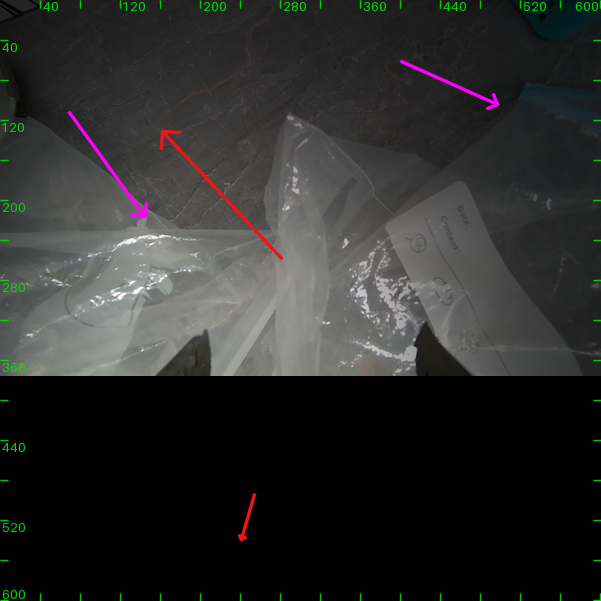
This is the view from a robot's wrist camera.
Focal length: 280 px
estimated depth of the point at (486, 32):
25.2 centimetres.
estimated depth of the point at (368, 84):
25.5 centimetres.
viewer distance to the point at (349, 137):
24.5 centimetres.
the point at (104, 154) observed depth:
27.1 centimetres.
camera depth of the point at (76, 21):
31.3 centimetres.
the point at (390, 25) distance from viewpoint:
26.6 centimetres.
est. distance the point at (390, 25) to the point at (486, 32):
8.7 centimetres.
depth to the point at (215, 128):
26.3 centimetres.
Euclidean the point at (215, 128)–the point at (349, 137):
12.4 centimetres.
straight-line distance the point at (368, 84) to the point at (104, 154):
25.5 centimetres.
